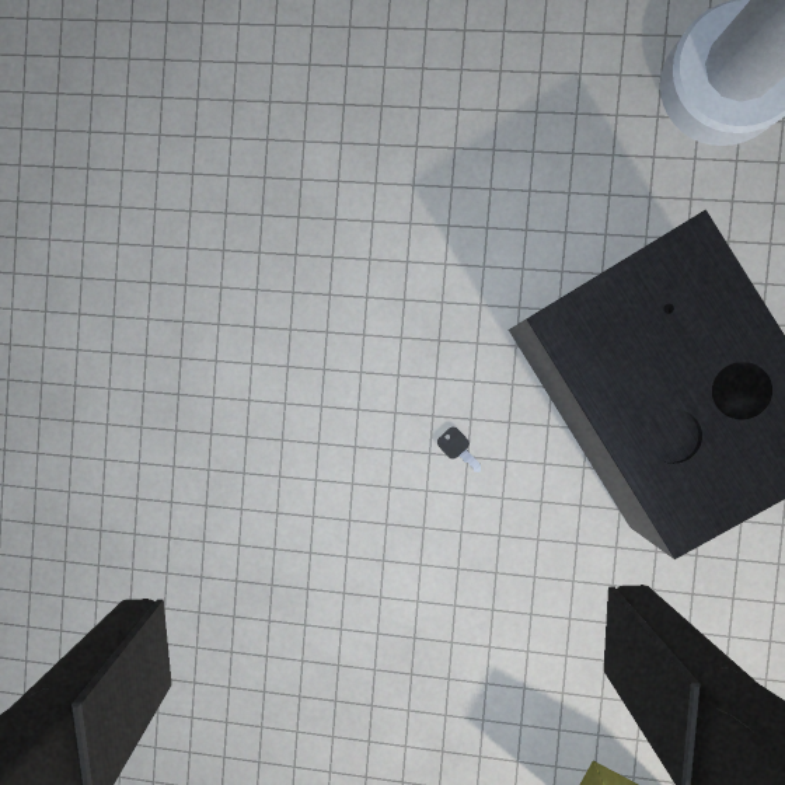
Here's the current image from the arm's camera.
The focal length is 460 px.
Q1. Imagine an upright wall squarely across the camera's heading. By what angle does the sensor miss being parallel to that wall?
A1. 86°.

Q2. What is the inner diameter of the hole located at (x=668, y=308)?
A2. 0.006 m.

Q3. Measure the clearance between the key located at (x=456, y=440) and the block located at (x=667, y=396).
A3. 0.069 m.

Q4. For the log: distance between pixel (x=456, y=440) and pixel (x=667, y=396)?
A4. 0.142 m.

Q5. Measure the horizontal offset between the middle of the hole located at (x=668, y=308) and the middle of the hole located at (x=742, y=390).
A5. 0.066 m.

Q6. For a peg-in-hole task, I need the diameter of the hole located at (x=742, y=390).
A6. 0.035 m.

